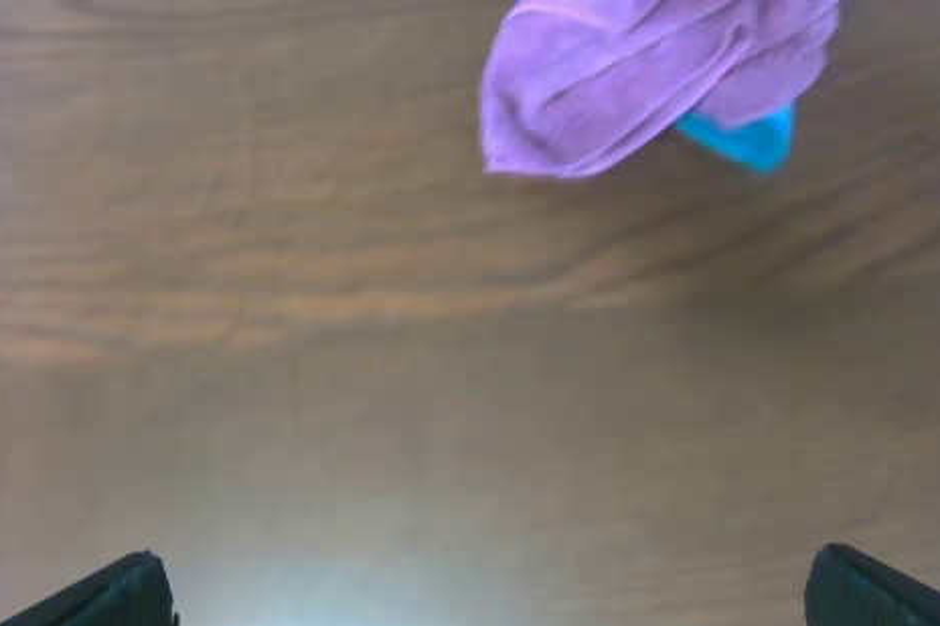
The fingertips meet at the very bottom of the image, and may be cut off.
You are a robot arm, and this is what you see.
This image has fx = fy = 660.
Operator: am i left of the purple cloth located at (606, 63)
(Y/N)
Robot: Y
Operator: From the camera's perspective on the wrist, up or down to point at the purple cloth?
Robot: up
